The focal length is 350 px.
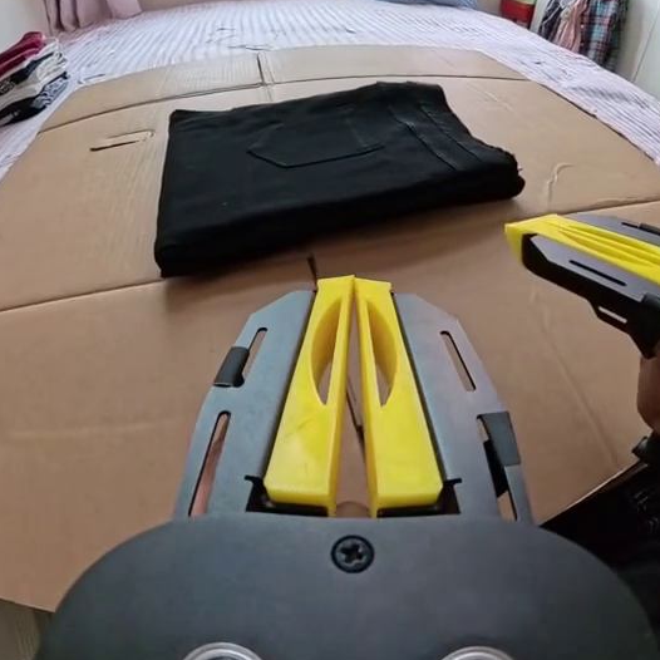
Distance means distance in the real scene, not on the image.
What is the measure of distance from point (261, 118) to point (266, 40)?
80.6 centimetres

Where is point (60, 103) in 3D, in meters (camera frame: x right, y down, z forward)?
(-0.727, -0.566, 0.649)

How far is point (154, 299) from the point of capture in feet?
1.038

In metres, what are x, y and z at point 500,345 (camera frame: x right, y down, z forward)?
(0.148, 0.017, 0.290)

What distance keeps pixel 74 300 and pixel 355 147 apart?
362 mm

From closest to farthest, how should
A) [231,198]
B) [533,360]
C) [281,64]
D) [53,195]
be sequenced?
[533,360] < [231,198] < [53,195] < [281,64]

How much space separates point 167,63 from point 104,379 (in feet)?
3.427

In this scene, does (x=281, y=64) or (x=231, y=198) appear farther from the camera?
(x=281, y=64)

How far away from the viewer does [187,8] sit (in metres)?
1.447

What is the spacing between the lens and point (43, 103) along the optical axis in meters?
0.683

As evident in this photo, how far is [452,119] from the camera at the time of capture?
422 mm

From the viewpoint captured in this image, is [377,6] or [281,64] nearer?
[281,64]

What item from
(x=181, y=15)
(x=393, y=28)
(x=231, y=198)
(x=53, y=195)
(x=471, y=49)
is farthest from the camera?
(x=181, y=15)

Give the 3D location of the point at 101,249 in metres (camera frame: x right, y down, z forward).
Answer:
(-0.266, -0.086, 0.354)

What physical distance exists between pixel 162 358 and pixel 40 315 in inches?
6.59

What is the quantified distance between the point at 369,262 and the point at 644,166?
2.164ft

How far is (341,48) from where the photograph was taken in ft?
2.524

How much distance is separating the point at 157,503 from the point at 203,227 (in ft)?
0.783

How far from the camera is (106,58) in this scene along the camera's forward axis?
919 mm

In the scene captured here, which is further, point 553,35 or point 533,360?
point 553,35

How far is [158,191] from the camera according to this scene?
410 mm

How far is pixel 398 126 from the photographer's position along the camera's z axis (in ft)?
1.342

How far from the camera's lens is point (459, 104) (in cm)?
57.3
